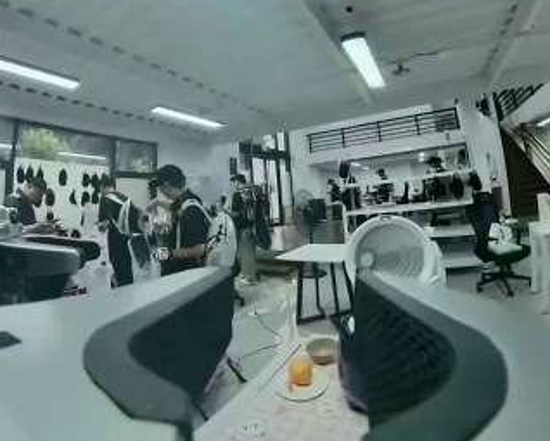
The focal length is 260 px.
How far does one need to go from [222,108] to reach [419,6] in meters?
3.193

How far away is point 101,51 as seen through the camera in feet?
6.638

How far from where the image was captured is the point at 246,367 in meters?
2.110

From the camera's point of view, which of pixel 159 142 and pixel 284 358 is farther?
pixel 159 142

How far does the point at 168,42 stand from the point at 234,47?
0.683 metres

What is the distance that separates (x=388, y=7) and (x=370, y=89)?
1.773m

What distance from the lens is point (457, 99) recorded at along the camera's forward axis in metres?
3.240

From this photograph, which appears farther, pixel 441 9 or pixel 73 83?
pixel 73 83

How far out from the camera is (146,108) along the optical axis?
3861 millimetres

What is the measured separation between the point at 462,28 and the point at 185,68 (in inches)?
127.10

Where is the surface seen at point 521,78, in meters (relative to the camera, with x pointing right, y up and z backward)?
(3.717, 1.861, -2.508)

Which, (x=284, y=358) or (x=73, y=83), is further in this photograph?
(x=73, y=83)

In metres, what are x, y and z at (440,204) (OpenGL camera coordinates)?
(2.201, 0.110, -3.140)

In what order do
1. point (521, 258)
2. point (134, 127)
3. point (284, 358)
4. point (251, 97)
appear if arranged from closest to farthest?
point (284, 358) → point (521, 258) → point (251, 97) → point (134, 127)

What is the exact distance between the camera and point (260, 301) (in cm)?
345.6

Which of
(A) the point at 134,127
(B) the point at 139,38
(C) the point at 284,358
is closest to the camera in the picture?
(C) the point at 284,358

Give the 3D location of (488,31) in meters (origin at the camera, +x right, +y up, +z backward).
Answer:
(2.409, 1.941, -1.818)

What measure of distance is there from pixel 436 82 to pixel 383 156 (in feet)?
5.066

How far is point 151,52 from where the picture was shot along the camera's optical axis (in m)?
2.239

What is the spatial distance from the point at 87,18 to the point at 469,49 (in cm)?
419.8

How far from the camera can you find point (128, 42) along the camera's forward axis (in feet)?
6.537

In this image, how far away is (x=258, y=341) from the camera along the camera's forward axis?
2504mm

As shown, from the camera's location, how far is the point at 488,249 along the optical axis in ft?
8.104
